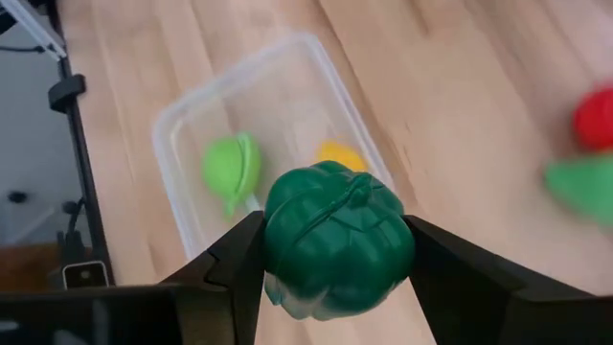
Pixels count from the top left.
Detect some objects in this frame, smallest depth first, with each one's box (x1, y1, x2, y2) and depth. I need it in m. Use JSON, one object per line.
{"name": "green plastic toy", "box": [264, 161, 415, 320], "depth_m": 0.081}
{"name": "green plastic toy", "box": [545, 154, 613, 226], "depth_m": 0.211}
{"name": "yellow toy", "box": [318, 141, 368, 172], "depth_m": 0.259}
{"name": "green plastic toy", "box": [201, 132, 261, 217], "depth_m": 0.281}
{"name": "clear plastic container", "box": [153, 34, 393, 260], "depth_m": 0.320}

